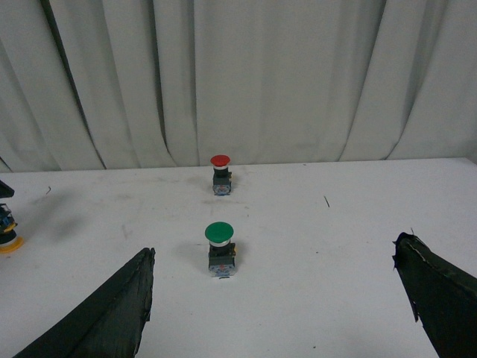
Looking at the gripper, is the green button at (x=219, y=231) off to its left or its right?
left
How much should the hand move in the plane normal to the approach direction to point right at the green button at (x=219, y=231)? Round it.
4 centimeters to the left; 18 centimeters down
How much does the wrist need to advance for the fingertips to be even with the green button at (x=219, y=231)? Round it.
23 centimeters
